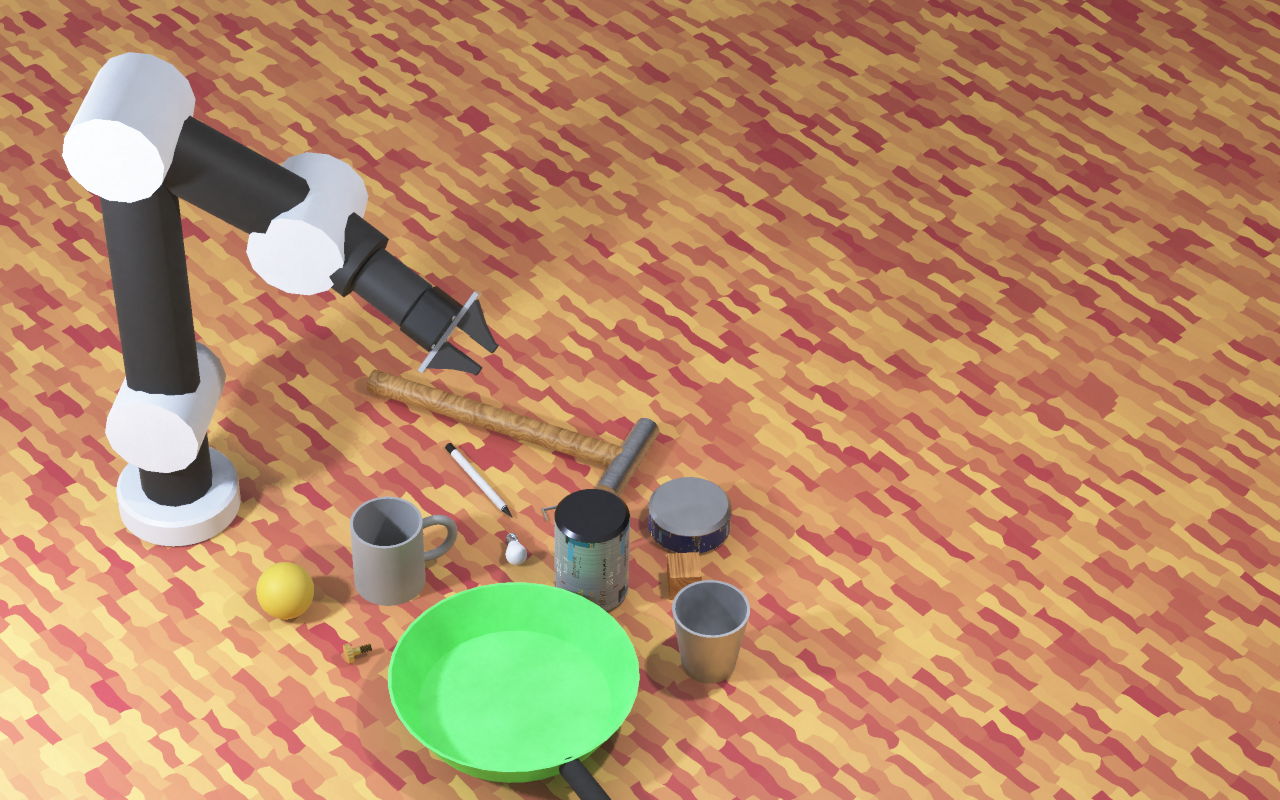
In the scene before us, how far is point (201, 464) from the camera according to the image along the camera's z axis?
2.829 m

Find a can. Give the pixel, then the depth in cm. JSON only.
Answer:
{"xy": [593, 546], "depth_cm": 272.1}

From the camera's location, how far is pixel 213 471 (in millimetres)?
2883

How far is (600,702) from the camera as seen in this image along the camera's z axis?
8.869ft

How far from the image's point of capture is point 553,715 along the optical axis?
2.691 metres

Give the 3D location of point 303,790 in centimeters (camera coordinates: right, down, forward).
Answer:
(-31.5, 36.6, 262.4)

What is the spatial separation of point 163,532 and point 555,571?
402mm

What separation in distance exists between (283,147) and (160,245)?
73.4cm

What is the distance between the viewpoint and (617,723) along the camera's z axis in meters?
2.637

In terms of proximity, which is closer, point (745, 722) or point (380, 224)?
point (745, 722)

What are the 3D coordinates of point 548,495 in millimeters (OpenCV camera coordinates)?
(-95, 99, 2914)

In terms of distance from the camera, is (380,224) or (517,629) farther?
(380,224)

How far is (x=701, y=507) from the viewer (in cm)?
285.5

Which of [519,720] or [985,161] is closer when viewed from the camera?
[519,720]

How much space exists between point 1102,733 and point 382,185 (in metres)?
1.112

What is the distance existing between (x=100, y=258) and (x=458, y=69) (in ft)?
1.754

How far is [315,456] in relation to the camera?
2.951 m

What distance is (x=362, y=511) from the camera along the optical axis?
2786mm
